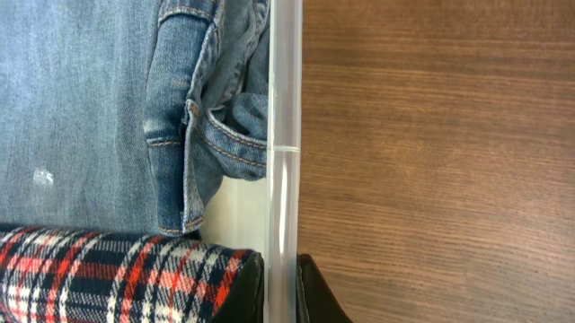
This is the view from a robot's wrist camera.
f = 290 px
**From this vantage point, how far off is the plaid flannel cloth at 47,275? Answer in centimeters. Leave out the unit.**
12.2

